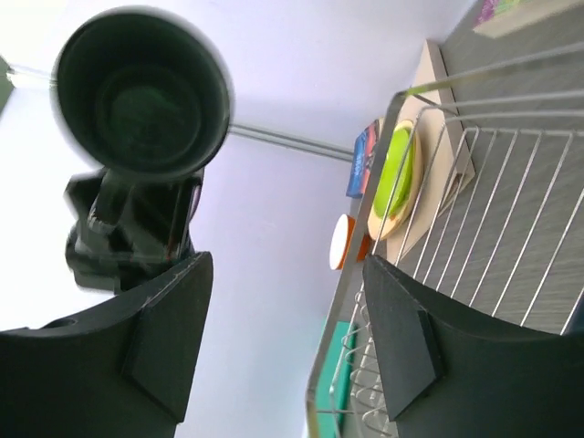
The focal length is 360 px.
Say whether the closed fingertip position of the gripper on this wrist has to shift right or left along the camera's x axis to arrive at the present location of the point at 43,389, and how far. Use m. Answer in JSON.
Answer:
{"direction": "left", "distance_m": 0.035}

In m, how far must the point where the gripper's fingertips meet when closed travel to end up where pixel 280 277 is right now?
0.761

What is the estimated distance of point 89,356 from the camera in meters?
0.060

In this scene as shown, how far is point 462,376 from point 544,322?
257 mm

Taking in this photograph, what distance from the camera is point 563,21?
309mm

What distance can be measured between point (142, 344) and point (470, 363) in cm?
6.7

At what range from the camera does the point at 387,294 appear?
0.367 feet

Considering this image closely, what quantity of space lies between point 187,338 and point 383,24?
0.592m

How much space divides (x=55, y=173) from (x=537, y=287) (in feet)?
3.150

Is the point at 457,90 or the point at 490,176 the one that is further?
the point at 457,90

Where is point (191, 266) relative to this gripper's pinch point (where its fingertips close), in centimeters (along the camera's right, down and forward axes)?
(-3.2, -0.2, -2.9)

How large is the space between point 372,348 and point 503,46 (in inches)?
17.73

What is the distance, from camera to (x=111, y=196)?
0.711ft

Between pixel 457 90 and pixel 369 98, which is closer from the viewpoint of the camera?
pixel 457 90

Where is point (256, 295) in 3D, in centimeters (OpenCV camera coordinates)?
(-9.0, 18.9, 88.3)

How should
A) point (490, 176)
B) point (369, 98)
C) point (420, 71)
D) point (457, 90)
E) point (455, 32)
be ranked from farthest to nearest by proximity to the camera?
point (369, 98), point (420, 71), point (455, 32), point (457, 90), point (490, 176)

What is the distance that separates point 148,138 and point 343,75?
21.42 inches

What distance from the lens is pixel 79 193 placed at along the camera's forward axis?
0.211 metres

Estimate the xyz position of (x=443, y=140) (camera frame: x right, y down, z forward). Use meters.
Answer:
(0.191, -0.099, 0.454)

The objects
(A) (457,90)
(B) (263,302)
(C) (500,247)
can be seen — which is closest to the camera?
(C) (500,247)

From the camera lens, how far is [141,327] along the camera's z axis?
3.14 inches

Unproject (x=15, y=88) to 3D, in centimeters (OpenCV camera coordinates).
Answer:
(-68.9, -32.4, 87.7)

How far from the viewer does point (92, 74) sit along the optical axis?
21.0cm

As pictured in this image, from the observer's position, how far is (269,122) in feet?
3.057

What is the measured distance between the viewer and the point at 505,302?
30.4 cm

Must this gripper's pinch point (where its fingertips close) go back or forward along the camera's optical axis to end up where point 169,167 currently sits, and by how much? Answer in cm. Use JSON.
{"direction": "forward", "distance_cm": 8.7}

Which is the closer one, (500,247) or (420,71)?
(500,247)
